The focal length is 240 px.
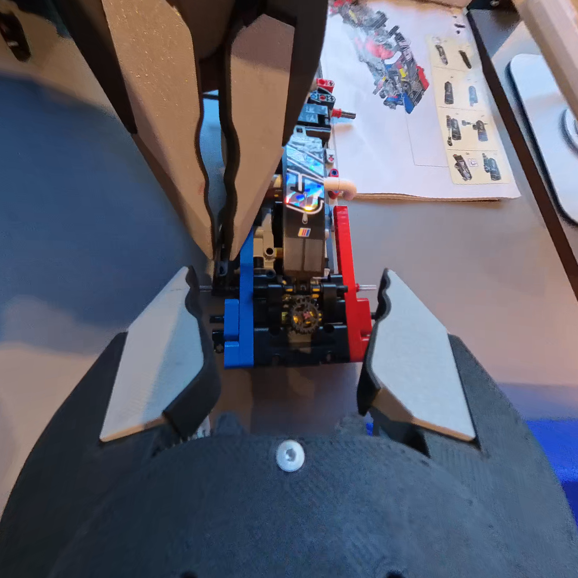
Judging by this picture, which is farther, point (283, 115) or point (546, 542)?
point (283, 115)

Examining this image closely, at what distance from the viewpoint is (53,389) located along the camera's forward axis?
15.5 centimetres

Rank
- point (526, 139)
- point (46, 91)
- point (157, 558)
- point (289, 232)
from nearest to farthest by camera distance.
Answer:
point (157, 558) < point (289, 232) < point (46, 91) < point (526, 139)

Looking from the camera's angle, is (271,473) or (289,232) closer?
(271,473)

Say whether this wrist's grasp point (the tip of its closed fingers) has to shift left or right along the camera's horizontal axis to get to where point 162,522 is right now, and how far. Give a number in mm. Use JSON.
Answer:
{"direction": "left", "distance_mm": 21}

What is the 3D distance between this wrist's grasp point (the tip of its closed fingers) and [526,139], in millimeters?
334

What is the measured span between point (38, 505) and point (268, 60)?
0.144 metres

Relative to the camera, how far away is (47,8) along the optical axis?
8.17 inches

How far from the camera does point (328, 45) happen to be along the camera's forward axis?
0.246m

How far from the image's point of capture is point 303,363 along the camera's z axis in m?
0.139

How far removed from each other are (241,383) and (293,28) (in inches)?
7.47

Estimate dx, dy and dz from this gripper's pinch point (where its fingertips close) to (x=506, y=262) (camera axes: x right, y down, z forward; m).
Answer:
(0.210, -0.011, 0.081)

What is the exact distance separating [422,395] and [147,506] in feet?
0.217

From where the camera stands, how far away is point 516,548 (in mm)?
41

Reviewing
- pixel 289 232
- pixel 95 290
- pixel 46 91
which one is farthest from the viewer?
pixel 46 91

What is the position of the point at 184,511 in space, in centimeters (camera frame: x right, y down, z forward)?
(-1.8, 3.9, 4.2)

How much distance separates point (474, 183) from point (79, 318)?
0.360 m

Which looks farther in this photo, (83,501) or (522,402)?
(522,402)

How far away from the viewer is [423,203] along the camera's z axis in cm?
23.2

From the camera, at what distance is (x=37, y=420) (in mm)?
151

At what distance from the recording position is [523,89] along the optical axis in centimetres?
28.5

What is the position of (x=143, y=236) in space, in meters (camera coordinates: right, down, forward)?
(-0.110, -0.040, 0.184)

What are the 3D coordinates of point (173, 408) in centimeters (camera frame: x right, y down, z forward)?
(-3.0, 3.1, 6.2)

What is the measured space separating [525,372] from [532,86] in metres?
0.332

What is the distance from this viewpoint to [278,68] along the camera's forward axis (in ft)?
0.319

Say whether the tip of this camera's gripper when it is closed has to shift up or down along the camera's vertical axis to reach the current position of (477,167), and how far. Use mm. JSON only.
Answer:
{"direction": "up", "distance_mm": 110}

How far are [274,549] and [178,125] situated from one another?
0.125m
